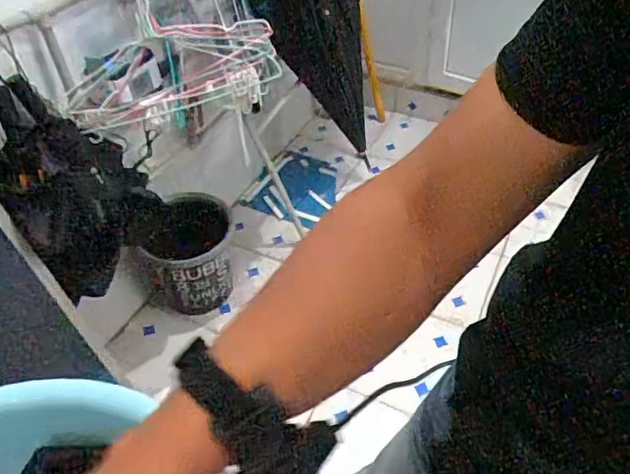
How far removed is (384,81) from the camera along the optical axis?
2086 millimetres

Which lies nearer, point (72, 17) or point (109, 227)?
point (72, 17)

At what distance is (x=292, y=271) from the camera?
1.127 ft

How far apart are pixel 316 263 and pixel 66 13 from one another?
0.985m

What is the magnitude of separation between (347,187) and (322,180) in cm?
10.8

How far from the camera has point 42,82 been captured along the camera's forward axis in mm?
1086

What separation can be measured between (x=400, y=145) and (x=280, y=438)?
1.876 metres

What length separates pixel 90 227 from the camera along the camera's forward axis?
120.3cm

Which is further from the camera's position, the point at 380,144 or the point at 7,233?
the point at 380,144

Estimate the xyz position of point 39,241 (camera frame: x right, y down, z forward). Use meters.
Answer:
(-0.531, 0.006, 1.119)

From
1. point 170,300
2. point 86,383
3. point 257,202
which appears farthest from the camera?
point 257,202

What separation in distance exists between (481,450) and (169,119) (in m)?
0.947

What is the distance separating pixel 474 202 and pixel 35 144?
0.979 m

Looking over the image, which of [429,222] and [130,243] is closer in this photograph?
[429,222]

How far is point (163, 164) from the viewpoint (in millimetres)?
1554

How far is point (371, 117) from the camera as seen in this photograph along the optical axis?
2.162 meters

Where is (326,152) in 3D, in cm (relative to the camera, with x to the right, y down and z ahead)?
(5.1, -34.5, 223.2)

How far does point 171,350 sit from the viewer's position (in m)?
1.555

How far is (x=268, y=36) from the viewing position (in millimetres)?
1131

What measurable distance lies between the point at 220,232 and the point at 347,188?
2.043 feet

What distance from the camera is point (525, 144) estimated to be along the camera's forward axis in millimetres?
316

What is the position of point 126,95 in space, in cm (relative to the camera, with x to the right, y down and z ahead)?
(-39.6, -30.1, 118.6)

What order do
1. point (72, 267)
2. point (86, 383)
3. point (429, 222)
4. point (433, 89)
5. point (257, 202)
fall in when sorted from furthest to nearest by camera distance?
point (433, 89) > point (257, 202) > point (72, 267) > point (86, 383) > point (429, 222)
